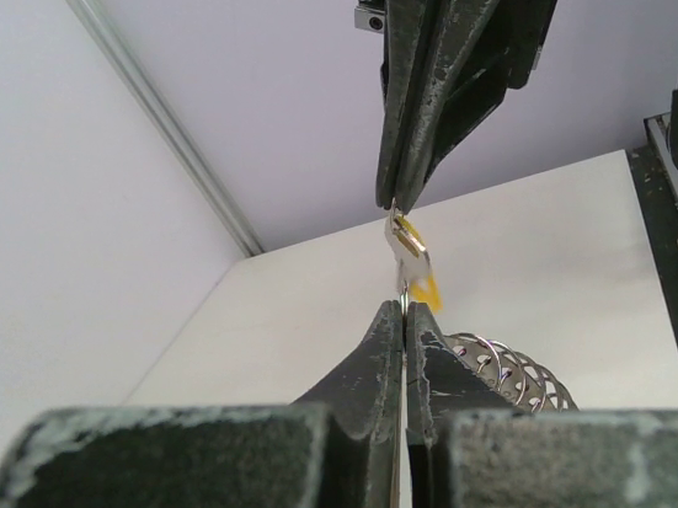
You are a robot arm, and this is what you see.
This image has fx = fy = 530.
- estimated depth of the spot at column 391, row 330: 119 mm
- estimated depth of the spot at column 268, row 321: 763 mm
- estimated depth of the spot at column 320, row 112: 857 mm
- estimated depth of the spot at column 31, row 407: 681 mm
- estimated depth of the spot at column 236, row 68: 861 mm
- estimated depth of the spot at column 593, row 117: 722 mm
